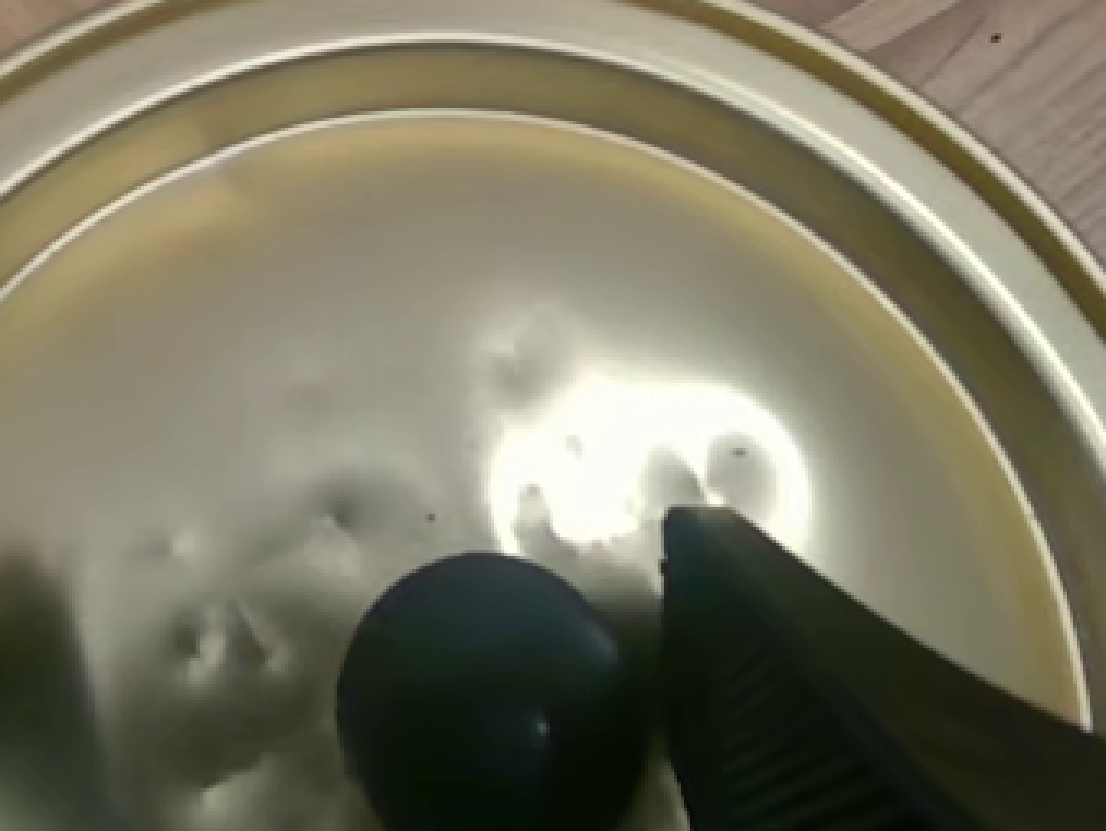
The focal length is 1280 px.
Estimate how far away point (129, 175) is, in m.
0.142
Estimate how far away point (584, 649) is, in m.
0.102
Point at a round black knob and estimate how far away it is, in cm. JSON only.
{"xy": [492, 718], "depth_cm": 9.9}
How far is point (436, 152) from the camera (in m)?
0.147
